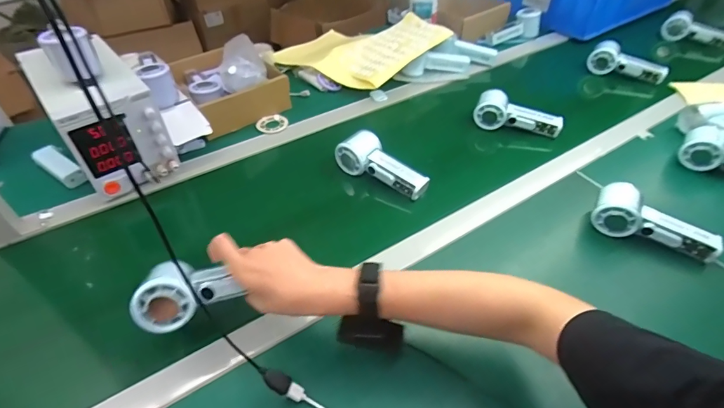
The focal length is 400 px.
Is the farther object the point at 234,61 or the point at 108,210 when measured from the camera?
the point at 234,61

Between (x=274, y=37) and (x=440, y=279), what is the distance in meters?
2.43

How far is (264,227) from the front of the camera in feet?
2.96

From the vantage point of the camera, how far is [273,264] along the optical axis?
41.6 cm

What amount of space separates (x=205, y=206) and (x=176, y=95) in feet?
0.80

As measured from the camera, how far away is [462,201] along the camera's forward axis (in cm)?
103.2

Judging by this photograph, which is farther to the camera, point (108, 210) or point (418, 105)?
point (418, 105)

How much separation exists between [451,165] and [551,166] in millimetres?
271

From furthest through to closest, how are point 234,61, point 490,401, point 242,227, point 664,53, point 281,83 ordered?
point 664,53 → point 242,227 → point 281,83 → point 234,61 → point 490,401

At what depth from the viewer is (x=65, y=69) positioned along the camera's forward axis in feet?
1.90

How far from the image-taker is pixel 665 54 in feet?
4.16

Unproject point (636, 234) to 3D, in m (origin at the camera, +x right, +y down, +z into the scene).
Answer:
(0.384, 0.042, 0.563)

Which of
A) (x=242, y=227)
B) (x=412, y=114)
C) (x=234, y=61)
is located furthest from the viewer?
(x=412, y=114)

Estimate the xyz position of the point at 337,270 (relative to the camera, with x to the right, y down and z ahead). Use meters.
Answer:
(-0.025, 0.069, 0.419)

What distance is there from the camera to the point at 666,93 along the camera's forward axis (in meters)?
0.94

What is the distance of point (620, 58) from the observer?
940mm

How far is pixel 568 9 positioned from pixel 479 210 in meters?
0.71

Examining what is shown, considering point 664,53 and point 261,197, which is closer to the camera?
point 261,197

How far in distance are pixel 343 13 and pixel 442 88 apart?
4.875ft

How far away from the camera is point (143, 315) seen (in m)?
0.40

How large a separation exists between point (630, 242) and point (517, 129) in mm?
293

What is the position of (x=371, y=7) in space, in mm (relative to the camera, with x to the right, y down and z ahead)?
(47, -1000, 2047)

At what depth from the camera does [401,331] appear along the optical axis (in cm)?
43.4
